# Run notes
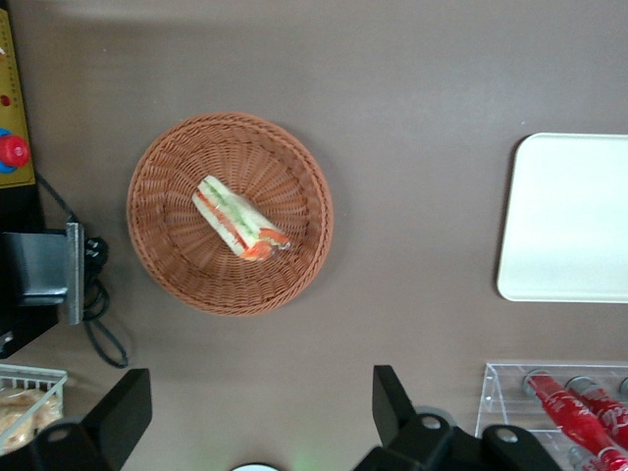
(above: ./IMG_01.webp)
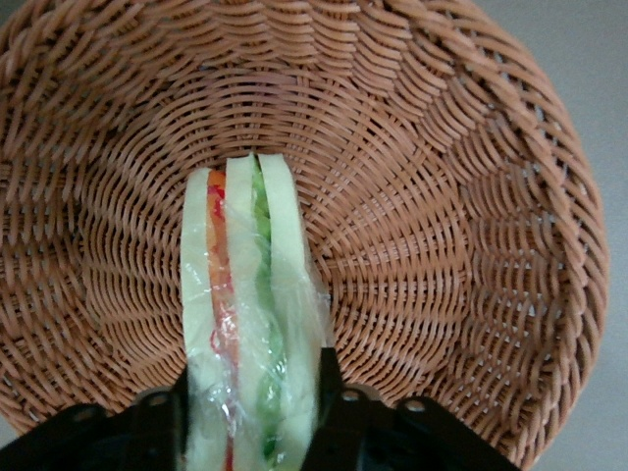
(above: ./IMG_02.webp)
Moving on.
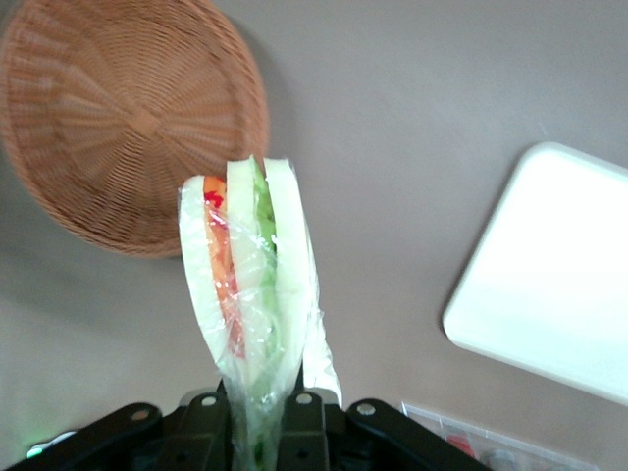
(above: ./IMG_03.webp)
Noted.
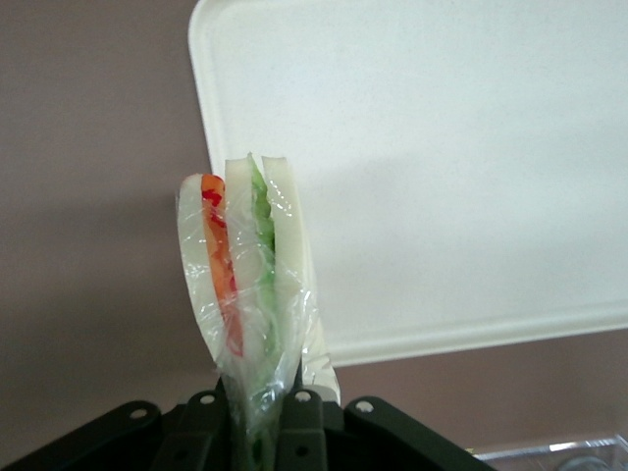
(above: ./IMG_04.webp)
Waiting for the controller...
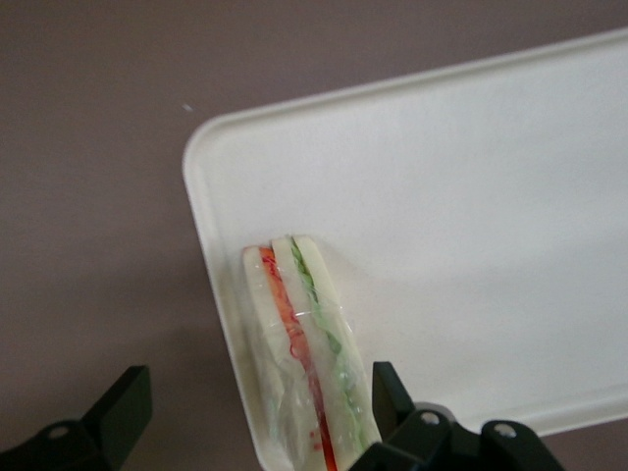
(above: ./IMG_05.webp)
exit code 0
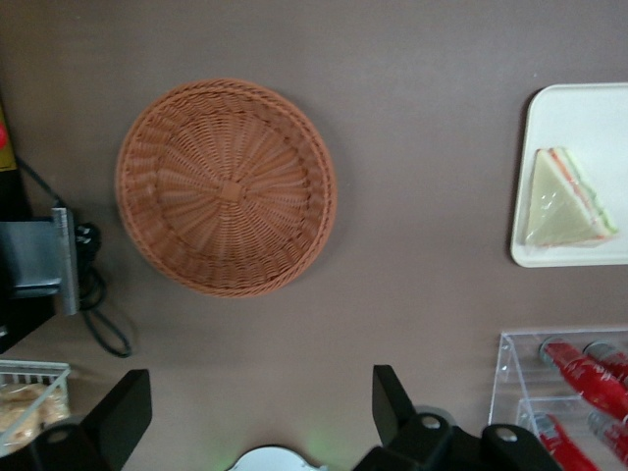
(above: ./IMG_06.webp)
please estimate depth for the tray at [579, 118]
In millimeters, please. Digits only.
535
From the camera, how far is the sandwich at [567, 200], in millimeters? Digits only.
562
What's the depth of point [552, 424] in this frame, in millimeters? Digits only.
615
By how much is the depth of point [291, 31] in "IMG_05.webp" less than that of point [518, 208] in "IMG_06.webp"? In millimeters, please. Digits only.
317
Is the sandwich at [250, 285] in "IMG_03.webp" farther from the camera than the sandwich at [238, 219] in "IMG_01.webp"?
No.
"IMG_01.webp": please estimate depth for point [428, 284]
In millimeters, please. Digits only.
622
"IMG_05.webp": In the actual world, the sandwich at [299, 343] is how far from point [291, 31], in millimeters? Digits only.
202
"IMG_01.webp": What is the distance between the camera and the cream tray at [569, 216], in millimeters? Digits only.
591
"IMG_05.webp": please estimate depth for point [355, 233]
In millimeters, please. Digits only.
268
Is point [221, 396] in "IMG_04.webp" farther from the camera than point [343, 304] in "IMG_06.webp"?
No.
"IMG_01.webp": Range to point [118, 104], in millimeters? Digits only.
552
